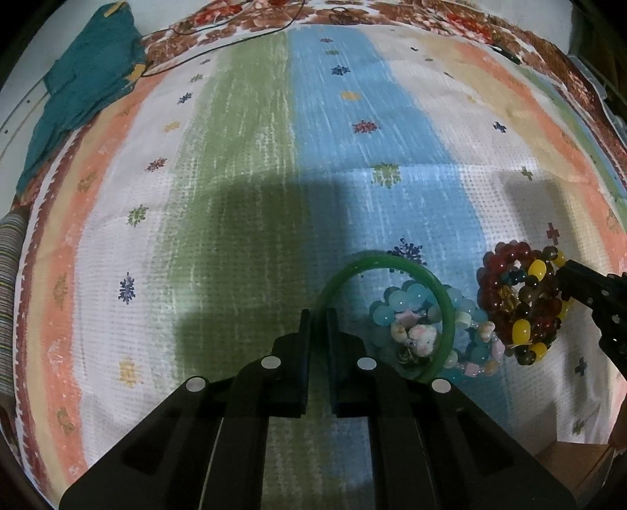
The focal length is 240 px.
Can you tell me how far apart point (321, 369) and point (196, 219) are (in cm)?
12.2

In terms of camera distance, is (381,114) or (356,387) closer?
(356,387)

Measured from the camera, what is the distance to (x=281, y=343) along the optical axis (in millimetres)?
88

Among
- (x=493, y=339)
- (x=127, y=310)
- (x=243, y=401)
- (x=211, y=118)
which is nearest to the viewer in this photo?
(x=243, y=401)

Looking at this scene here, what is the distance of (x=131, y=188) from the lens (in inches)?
6.38

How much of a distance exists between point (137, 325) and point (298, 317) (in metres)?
0.108

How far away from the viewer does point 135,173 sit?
170mm

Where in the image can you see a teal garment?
[86,86]

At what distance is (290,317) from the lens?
0.123m

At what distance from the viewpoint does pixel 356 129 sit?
0.170 metres

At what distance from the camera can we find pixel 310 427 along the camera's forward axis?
99 mm

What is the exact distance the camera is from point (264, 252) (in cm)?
13.7

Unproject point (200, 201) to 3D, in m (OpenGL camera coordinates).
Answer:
(-0.082, 0.041, -0.152)

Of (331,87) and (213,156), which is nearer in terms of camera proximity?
(213,156)

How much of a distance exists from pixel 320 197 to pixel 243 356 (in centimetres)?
10.4

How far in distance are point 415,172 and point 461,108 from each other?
124 mm

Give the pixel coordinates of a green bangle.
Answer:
(396, 265)

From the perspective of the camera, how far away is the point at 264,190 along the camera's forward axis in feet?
0.500

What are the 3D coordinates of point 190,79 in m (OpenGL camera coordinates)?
(-0.180, 0.254, -0.234)
